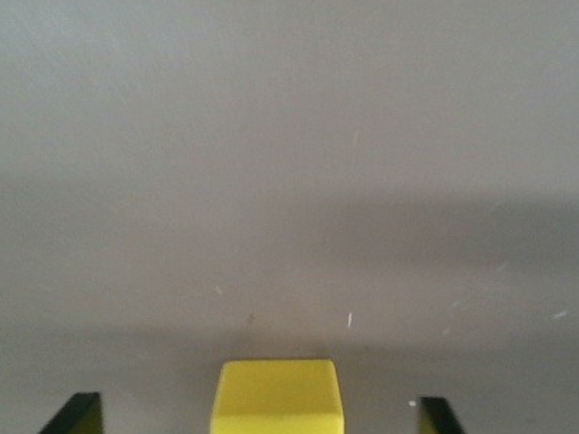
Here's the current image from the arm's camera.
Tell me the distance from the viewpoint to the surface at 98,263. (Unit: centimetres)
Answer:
~24.1 centimeters.
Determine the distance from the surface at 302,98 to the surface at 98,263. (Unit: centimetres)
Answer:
~11.3 centimeters.
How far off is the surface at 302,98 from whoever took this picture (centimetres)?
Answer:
~22.5 centimeters.
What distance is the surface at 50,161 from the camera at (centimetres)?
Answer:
~23.3 centimeters.
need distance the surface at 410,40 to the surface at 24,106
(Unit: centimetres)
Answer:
~16.1 centimeters.
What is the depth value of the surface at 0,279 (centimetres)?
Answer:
~24.4 centimeters.
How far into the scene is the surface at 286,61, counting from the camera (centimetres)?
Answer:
~22.2 centimeters.
